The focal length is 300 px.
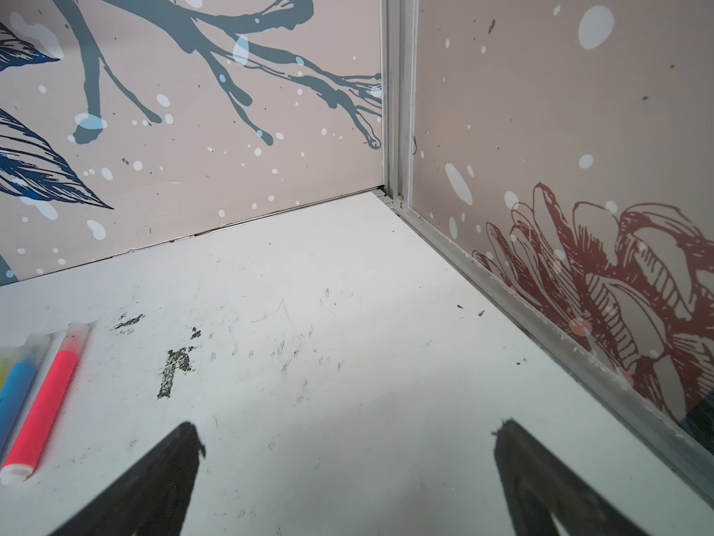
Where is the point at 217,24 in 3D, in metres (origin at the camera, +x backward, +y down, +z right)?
(-0.353, -0.275, -0.168)

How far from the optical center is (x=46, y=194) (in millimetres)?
371

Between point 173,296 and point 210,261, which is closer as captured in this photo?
point 173,296

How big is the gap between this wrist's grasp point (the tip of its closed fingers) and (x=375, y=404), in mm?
131

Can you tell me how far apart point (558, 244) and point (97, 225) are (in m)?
0.56

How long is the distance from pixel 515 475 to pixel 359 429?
0.14 m

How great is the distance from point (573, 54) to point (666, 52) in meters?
0.06

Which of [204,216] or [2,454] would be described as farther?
[204,216]

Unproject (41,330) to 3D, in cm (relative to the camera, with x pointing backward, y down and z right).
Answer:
(-29.6, 5.9, -32.0)

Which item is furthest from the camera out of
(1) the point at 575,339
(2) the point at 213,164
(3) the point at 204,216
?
(3) the point at 204,216

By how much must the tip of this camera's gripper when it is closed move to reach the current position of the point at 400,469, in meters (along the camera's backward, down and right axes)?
(-0.091, 0.066, 0.030)

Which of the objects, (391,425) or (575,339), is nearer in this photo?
(391,425)

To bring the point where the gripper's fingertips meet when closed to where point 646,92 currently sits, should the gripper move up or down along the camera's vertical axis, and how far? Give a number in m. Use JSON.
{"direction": "up", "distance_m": 0.152}

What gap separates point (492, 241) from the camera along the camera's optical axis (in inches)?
14.38

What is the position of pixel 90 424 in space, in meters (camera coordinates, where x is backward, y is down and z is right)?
(-0.218, 0.108, -0.197)

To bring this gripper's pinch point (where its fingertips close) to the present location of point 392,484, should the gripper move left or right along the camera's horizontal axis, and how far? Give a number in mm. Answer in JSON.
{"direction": "right", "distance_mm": 24}

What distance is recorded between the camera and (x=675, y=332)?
219 mm

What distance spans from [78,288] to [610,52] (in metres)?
0.54

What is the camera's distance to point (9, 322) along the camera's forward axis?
0.31 metres

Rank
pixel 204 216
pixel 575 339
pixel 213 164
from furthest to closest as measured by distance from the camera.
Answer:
pixel 204 216 → pixel 213 164 → pixel 575 339

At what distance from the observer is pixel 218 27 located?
1.164 ft

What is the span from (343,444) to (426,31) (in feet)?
1.41

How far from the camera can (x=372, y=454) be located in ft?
0.64

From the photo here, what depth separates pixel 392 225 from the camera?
0.40 metres

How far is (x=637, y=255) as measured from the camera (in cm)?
22.6

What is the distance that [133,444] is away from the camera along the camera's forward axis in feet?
0.67

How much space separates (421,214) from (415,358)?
1.018 ft
